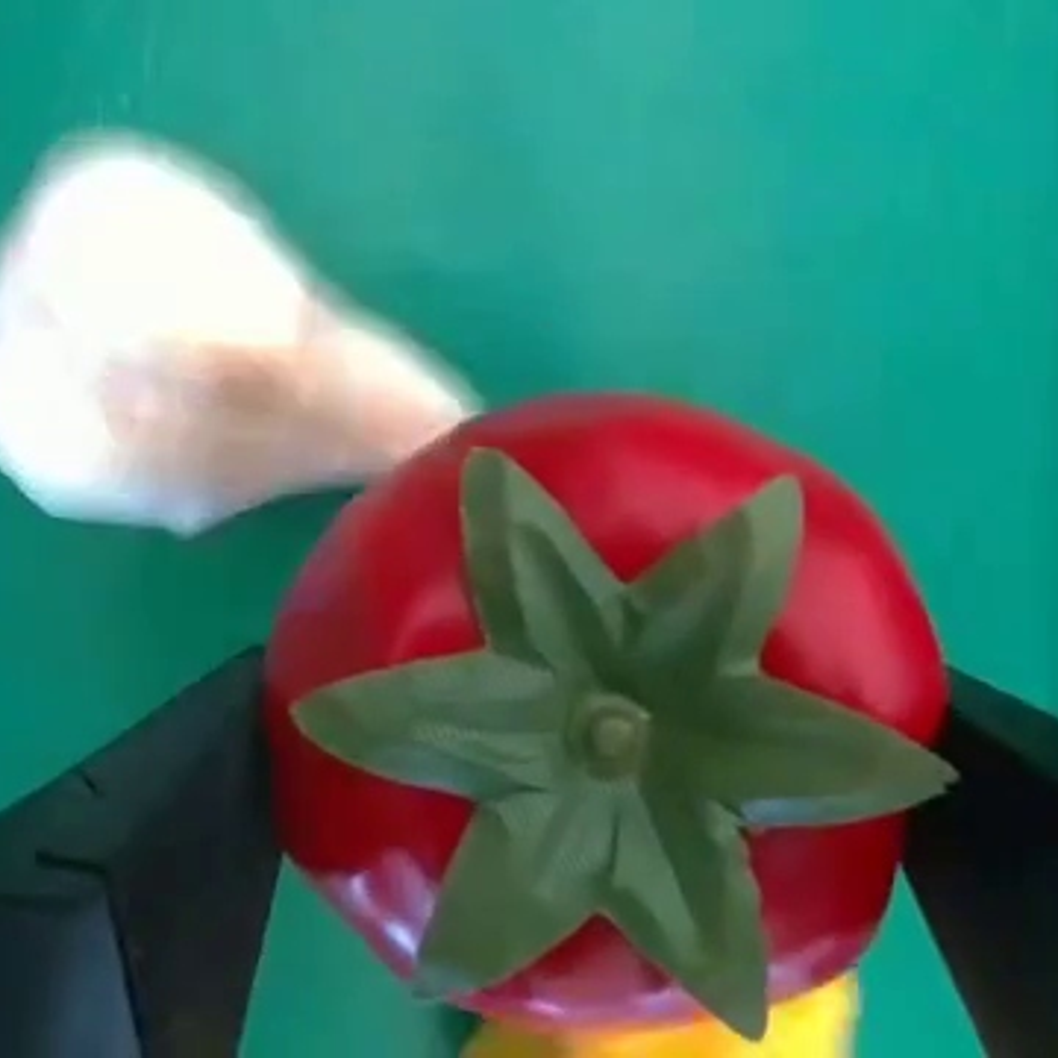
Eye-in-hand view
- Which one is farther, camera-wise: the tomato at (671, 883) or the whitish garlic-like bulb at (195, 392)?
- It would be the whitish garlic-like bulb.
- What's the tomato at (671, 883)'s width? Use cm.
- Best guess: 6 centimeters.
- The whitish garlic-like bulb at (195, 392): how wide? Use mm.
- Looks like 43 millimeters.
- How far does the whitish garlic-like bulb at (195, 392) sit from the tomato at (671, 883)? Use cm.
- ~7 centimeters
